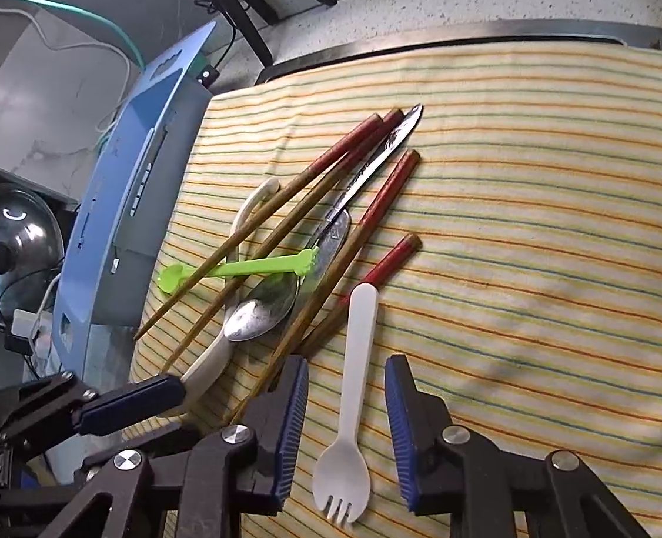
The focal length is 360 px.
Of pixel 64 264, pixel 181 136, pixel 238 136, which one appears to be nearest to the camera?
pixel 238 136

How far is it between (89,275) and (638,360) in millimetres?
514

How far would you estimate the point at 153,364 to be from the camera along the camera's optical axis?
10.08 inches

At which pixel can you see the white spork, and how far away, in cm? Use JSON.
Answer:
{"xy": [348, 419], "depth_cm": 15.2}

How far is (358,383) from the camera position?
0.505ft

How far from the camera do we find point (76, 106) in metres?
0.498

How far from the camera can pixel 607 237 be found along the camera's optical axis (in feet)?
0.363

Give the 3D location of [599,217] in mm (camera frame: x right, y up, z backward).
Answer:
(106, 21, -114)

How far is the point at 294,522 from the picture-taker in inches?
6.03

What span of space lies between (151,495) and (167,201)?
29.3 centimetres

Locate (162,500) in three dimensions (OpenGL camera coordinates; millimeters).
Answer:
(-39, -52, -64)

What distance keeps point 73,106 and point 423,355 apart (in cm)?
70.1

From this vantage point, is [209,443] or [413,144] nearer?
[209,443]

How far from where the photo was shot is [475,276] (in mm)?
141

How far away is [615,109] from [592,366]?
0.115 m

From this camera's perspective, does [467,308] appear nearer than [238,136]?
Yes

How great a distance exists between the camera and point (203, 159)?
296 millimetres

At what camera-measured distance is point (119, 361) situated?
35.2cm
